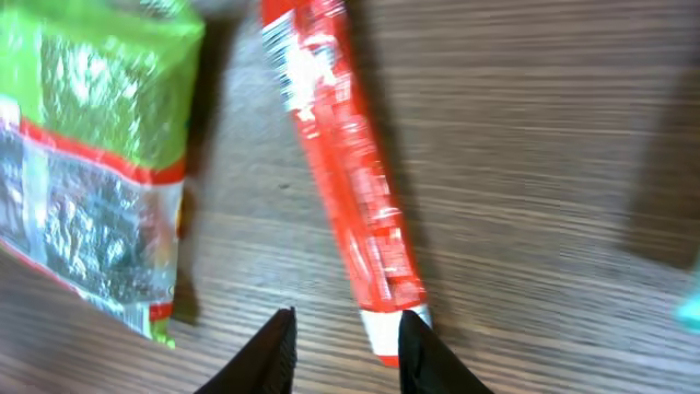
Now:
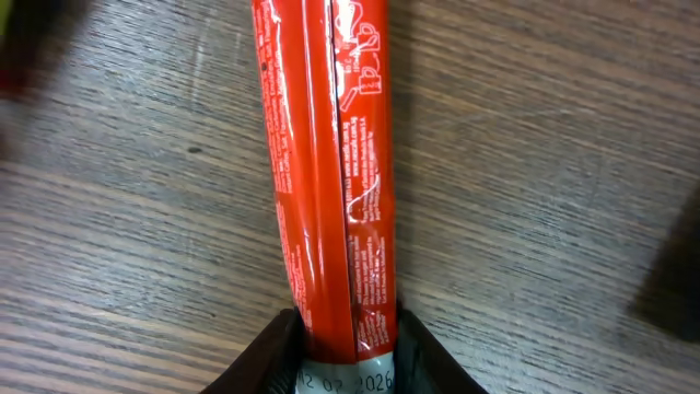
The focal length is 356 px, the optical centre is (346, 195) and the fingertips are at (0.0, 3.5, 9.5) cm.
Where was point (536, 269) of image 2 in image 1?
[523, 227]
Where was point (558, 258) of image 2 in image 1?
[537, 217]
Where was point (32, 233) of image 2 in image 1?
[216, 246]
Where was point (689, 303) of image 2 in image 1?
[672, 237]
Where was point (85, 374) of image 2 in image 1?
[255, 323]
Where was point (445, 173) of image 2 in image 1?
[434, 171]
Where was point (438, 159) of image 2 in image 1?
[426, 163]
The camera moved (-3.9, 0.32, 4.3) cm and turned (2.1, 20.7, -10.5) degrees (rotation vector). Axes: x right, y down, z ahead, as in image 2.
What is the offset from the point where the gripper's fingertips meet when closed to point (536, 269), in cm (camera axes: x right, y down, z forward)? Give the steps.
Match in image 1: (523, 227)
Lens distortion: small
Corrected for the turn = (523, 227) rotated by (-2.1, -20.7, 10.5) degrees = (374, 254)
Shift in x = 374 − 536 = -162 px
Pixels from centre = 374 − 346 = 28 px
Depth = (focal length × move right − pixels from centre × move ahead) ÷ shift = (356 × (-3.9) − 28 × 4.3) ÷ (-162) = (-1388.4 − 120.4) ÷ (-162) = -1508.8 ÷ (-162) = 9.3 cm
Right of the camera = (x − centre x) × depth ÷ focal length = (536 − 346) × 9.3 ÷ 356 = 5.0 cm
Down from the camera = (y − centre y) × depth ÷ focal length = (269 − 195) × 9.3 ÷ 356 = 1.9 cm
Offset = (right, down, depth) − fingertips = (5.0, 1.9, 9.3) − (0.0, 3.5, 9.5) = (5.0, -1.6, -0.2) cm
Between the fingers? no
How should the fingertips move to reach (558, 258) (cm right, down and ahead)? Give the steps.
Match in image 1: (537, 217)
Lens distortion: small
Corrected for the turn = (537, 217) rotated by (-2.1, -20.7, 10.5) degrees = (387, 247)
Shift in x = 387 − 558 = -171 px
Pixels from centre = 387 − 346 = 41 px
Depth = (focal length × move right − pixels from centre × move ahead) ÷ shift = (356 × (-3.9) − 41 × 4.3) ÷ (-171) = (-1388.4 − 176.3) ÷ (-171) = -1564.7 ÷ (-171) = 9.2 cm
Right of the camera = (x − centre x) × depth ÷ focal length = (558 − 346) × 9.2 ÷ 356 = 5.5 cm
Down from the camera = (y − centre y) × depth ÷ focal length = (258 − 195) × 9.2 ÷ 356 = 1.6 cm
Offset = (right, down, depth) − fingertips = (5.5, 1.6, 9.2) − (0.0, 3.5, 9.5) = (5.5, -1.9, -0.3) cm
Between the fingers? no
